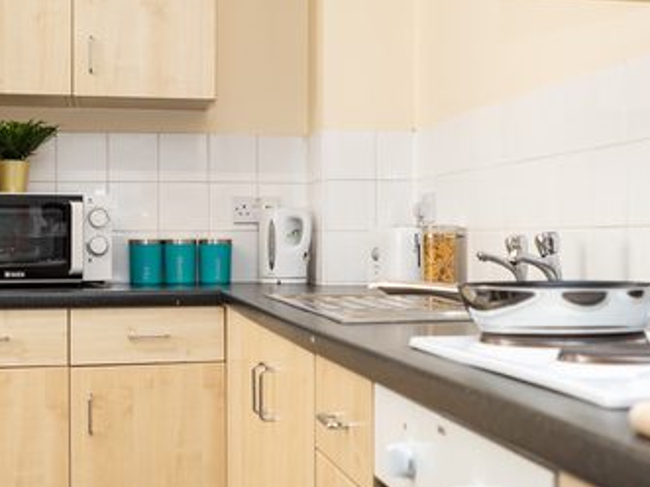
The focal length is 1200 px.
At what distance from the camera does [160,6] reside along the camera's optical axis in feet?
11.4

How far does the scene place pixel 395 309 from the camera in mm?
2222

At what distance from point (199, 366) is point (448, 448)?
6.62 feet

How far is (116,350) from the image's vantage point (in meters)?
3.12

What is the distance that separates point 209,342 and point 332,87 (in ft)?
3.01

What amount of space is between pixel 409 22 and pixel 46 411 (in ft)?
5.15

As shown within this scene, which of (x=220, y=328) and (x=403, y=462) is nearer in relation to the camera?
(x=403, y=462)

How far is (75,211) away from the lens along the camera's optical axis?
10.9ft

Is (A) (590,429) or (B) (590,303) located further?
(B) (590,303)

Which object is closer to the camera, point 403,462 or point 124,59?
point 403,462

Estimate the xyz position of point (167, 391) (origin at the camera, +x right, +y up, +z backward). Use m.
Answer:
(-0.41, -0.39, -3.14)

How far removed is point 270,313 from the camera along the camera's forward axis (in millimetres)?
2286

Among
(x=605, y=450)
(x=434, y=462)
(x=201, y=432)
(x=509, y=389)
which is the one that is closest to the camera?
(x=605, y=450)

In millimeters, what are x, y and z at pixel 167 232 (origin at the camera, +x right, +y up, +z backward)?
(-486, 31, -3788)

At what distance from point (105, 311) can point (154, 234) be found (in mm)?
696

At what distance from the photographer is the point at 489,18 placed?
2.96 meters

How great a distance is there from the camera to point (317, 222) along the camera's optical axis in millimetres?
3642

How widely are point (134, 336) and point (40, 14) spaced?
3.16ft

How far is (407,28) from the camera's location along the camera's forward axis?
3.66 metres

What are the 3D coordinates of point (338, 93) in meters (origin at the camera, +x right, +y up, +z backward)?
(0.04, 0.45, -3.62)

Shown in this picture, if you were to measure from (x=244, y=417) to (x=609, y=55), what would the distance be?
1.16 meters

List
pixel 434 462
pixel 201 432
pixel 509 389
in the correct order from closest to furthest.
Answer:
pixel 509 389, pixel 434 462, pixel 201 432

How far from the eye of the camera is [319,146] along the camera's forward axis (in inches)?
143
